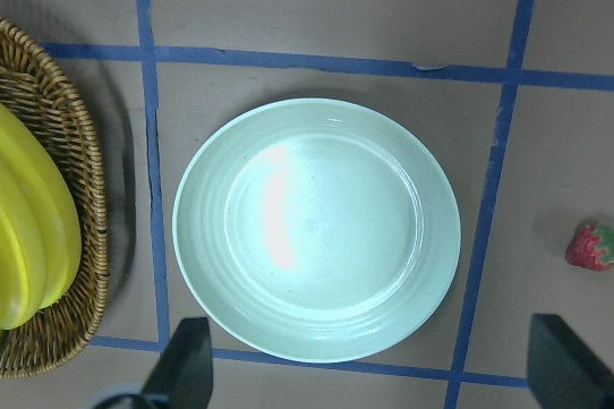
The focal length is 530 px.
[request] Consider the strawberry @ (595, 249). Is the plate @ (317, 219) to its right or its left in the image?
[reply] left
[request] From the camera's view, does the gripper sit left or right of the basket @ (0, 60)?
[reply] right
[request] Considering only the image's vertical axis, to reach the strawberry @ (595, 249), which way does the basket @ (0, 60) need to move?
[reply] down
